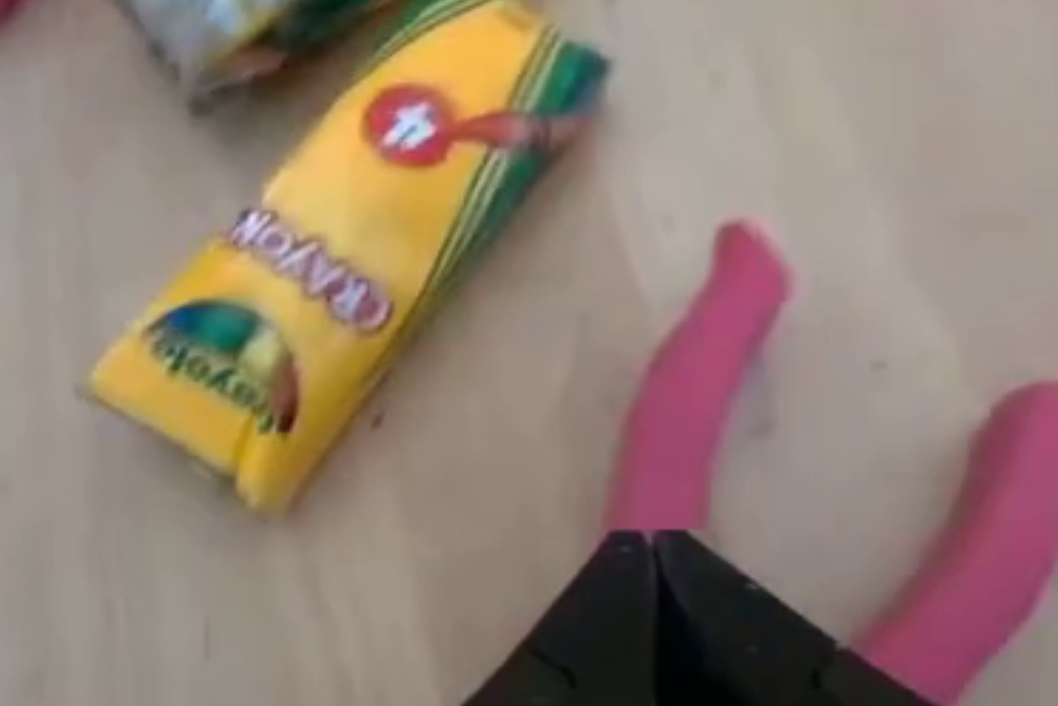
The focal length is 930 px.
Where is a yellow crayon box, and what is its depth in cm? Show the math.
Location: (246, 365)
Edges: (182, 447), (524, 10)
Span in the image = sqrt((524 - 182)^2 + (447 - 10)^2) = 555 px
Actual span ≈ 9.1 cm
Depth = focal length * actual span / span in the image = 930 * 9.1 / 555 = 15.2 cm
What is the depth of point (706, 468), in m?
0.14
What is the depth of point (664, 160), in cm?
16.6
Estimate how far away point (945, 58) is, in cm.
16.9
